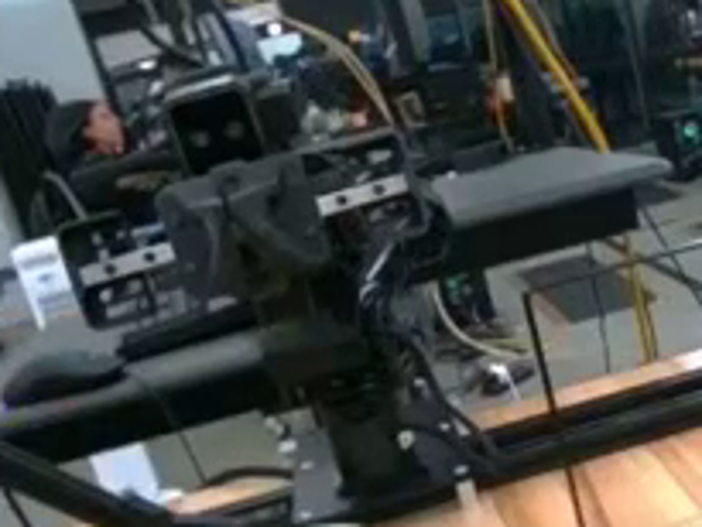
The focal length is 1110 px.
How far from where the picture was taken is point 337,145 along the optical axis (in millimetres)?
624

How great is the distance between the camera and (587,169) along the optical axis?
1.199 metres

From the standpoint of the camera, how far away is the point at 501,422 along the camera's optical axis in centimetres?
85.1

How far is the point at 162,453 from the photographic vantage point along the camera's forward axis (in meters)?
1.124

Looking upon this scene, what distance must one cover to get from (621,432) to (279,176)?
327 mm

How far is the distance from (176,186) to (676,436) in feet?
1.258

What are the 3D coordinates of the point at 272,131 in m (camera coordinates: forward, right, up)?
(0.638, -0.038, 0.070)

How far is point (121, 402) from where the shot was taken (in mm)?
1102

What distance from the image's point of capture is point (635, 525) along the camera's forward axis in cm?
63.5

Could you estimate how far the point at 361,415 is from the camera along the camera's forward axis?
0.765 m

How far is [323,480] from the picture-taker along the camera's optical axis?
80.6 centimetres

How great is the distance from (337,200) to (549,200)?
1.853 feet

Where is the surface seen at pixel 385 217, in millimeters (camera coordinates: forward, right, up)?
(627, 21, 25)

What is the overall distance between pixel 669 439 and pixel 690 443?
18 millimetres

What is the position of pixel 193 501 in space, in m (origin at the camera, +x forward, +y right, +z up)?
(0.896, -0.118, -0.187)

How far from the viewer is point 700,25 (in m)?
4.841
